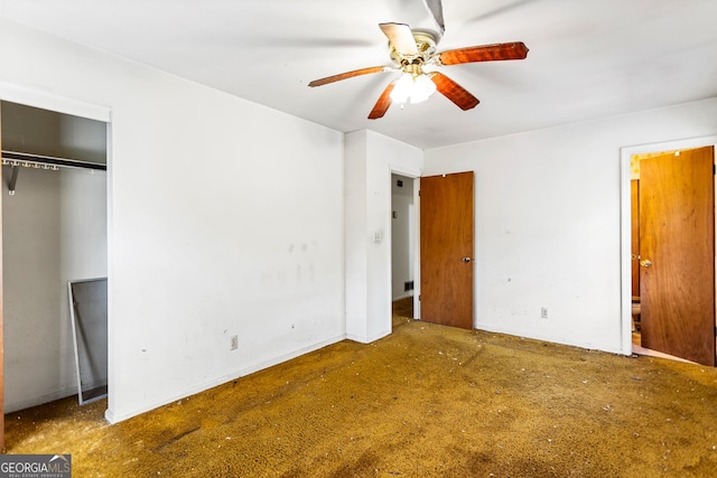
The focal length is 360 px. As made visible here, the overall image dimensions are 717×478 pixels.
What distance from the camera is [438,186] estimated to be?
4.68 metres

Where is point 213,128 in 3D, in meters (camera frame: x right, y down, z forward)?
(-1.14, -0.87, 2.83)

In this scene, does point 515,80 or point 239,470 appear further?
point 515,80

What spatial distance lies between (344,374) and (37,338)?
2.26m

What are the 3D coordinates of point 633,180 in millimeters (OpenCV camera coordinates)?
(3744, -793, 4906)

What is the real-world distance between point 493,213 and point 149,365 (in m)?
3.79

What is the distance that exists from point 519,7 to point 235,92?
6.89 ft

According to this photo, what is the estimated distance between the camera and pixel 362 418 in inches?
94.0

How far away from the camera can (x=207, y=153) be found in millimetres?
2797

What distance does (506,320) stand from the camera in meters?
4.28

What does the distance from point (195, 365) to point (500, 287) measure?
11.0ft

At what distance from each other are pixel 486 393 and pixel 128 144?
3085mm

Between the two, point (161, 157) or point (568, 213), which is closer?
point (161, 157)

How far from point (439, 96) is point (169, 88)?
204cm

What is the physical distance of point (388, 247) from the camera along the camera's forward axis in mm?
4238

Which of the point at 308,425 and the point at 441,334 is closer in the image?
the point at 308,425

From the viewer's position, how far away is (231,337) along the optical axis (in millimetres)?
2986

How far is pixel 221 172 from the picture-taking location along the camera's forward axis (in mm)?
2889

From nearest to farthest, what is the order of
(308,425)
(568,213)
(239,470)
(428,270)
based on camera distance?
(239,470), (308,425), (568,213), (428,270)

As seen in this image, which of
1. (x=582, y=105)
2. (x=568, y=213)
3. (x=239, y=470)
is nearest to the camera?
(x=239, y=470)

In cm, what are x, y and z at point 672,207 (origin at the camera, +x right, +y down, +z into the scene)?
(294, -29, 337)

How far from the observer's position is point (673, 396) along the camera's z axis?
2641 millimetres

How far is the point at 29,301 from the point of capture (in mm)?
2504
